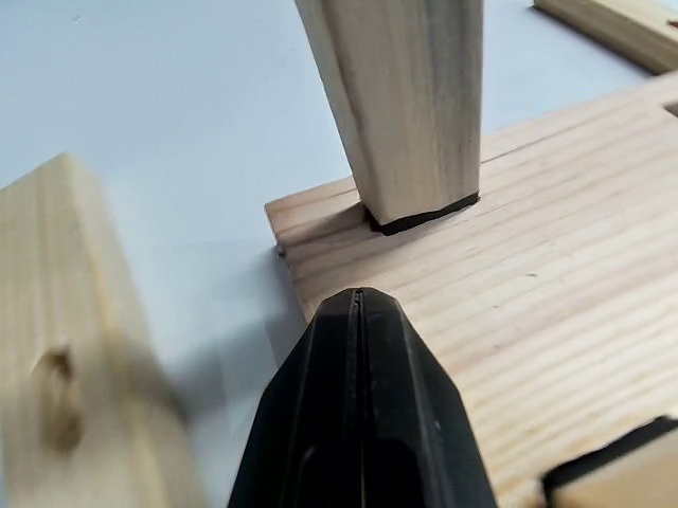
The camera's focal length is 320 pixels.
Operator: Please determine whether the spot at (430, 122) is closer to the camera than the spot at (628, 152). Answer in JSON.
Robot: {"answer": true}
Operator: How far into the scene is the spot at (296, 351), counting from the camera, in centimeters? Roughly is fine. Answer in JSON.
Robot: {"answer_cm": 7}
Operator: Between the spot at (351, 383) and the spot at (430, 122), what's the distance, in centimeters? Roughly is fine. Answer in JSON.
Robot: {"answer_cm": 8}
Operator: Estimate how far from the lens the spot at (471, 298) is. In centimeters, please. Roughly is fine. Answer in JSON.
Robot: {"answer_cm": 10}
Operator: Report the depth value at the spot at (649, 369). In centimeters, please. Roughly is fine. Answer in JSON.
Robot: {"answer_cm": 9}
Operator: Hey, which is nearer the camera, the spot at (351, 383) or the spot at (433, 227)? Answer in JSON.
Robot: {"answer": "spot at (351, 383)"}
